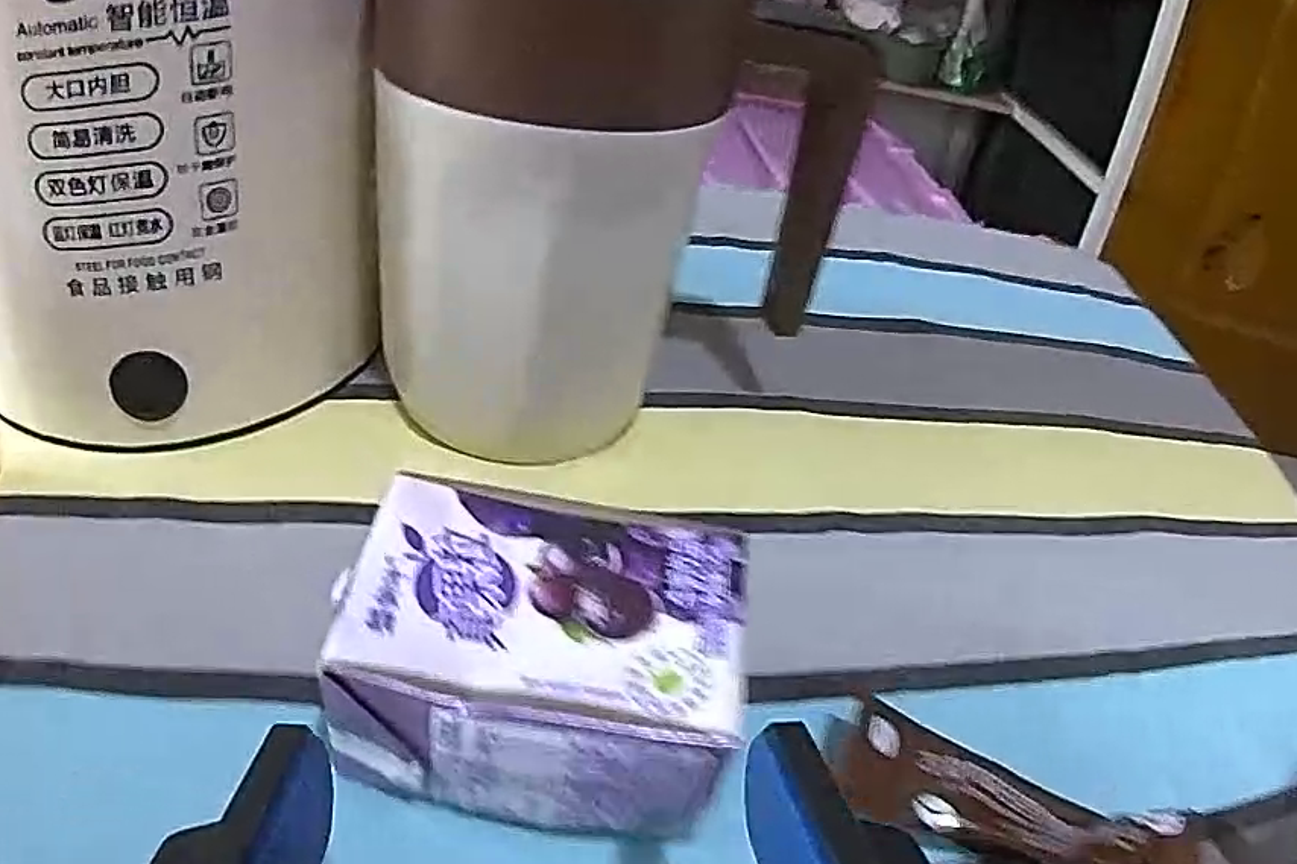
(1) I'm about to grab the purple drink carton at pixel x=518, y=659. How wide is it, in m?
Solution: around 0.071 m
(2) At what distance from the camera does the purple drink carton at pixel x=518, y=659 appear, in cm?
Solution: around 15.7 cm
